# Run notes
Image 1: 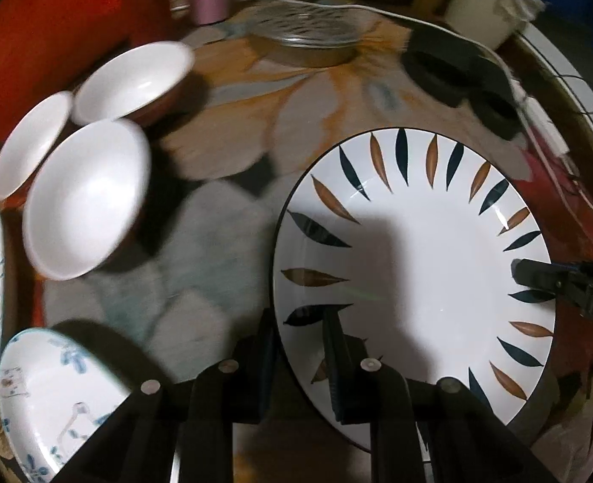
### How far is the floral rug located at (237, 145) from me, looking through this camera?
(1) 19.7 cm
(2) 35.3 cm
1

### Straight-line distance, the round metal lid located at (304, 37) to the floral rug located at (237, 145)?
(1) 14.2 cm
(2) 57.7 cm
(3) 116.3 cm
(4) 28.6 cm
1

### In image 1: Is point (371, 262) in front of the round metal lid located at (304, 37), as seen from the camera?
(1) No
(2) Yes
2

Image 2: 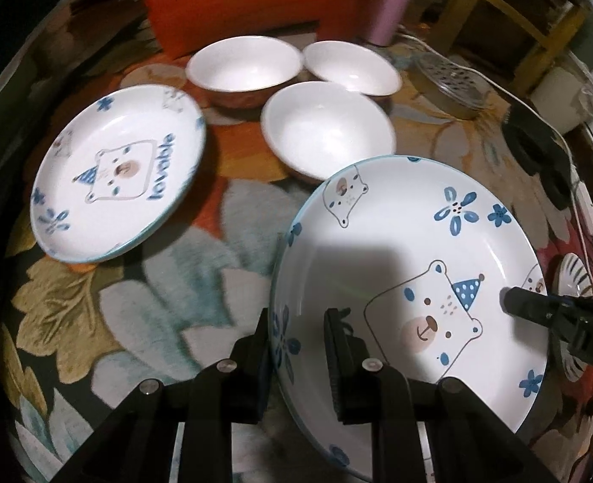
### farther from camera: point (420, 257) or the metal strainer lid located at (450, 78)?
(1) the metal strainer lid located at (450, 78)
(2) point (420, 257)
1

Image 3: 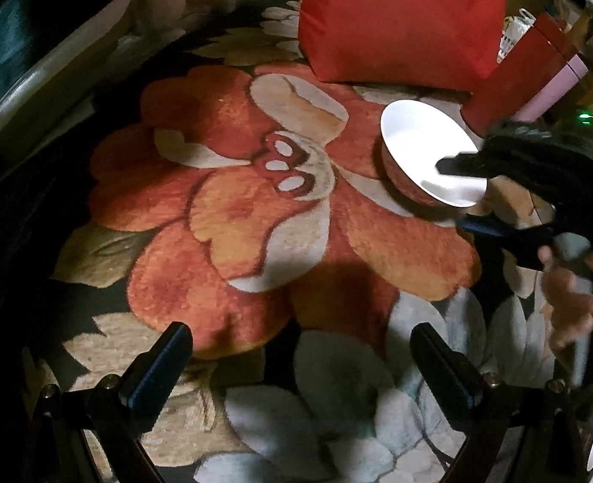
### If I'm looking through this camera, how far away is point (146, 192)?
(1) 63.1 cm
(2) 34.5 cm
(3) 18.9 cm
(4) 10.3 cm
3

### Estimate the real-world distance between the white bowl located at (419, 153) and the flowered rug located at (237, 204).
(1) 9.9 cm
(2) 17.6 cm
2

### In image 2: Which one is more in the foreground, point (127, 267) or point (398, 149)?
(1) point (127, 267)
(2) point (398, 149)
1

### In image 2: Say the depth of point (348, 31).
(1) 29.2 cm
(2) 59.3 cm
1

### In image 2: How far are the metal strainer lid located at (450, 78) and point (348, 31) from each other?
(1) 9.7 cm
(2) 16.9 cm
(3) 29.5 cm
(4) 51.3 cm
2

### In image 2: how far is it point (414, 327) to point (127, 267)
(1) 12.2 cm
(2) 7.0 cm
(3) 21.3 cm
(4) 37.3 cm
3

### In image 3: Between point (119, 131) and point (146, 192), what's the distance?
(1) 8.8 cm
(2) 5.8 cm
1

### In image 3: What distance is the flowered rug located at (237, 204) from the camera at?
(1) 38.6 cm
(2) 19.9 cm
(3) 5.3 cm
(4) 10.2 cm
2

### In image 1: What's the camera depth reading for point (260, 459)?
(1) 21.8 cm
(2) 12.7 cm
2

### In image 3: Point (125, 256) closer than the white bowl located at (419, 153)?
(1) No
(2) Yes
2

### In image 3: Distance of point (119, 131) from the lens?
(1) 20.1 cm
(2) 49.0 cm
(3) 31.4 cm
1

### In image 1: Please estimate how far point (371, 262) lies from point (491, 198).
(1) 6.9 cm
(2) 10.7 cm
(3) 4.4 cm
2

